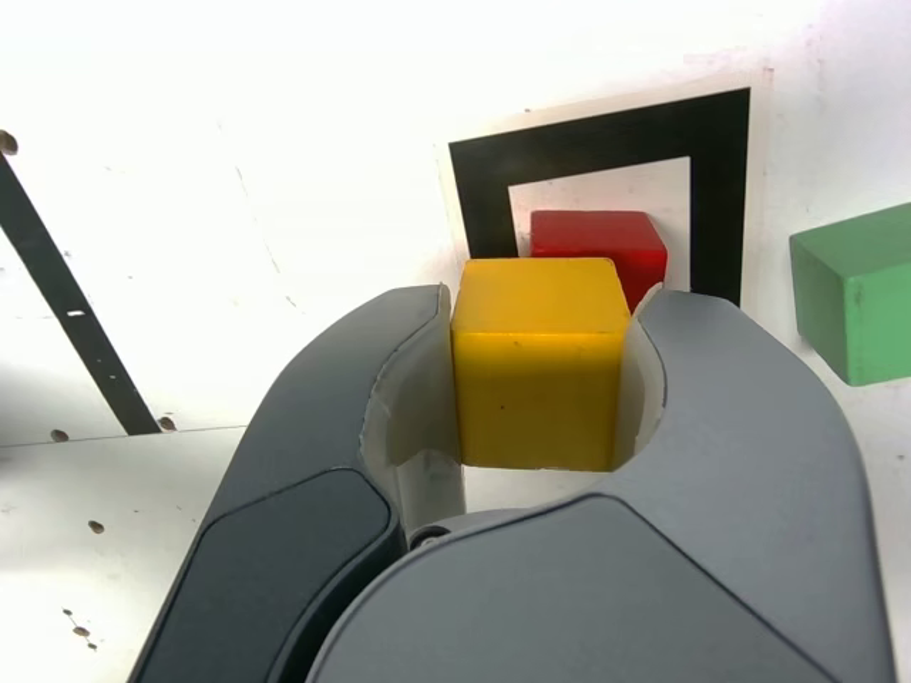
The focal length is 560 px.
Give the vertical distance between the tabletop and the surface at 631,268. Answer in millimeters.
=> 39
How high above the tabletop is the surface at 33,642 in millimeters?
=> 0
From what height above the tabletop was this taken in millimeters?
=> 200
